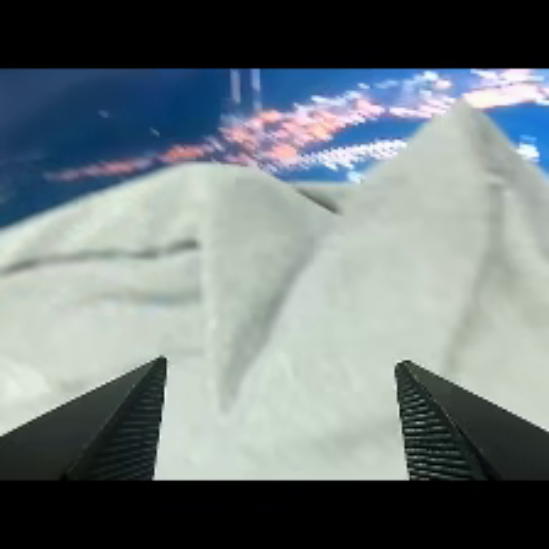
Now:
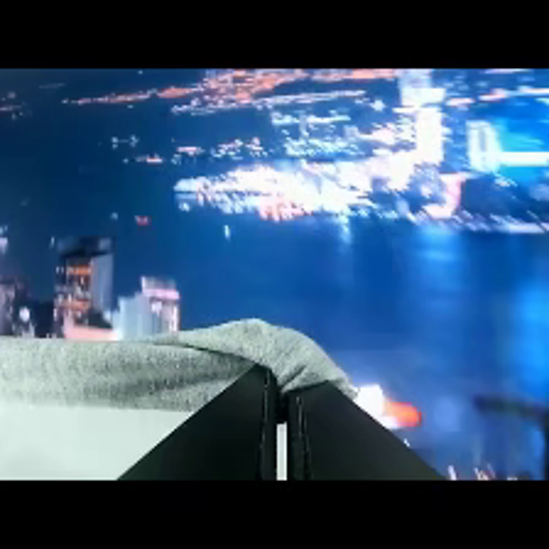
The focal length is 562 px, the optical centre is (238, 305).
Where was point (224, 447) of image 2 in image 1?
on the gripper
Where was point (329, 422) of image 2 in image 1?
on the gripper
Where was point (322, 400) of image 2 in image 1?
on the gripper
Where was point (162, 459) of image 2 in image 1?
on the gripper
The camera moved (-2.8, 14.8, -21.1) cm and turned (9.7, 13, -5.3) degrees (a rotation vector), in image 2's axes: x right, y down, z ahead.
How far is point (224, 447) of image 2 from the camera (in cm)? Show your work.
Same point in image 1: it moves with the camera, so can't triangulate
Depth by eye ≈ 11.4 cm
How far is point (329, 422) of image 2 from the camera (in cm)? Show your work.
Same point in image 1: it moves with the camera, so can't triangulate
Depth by eye ≈ 12.6 cm
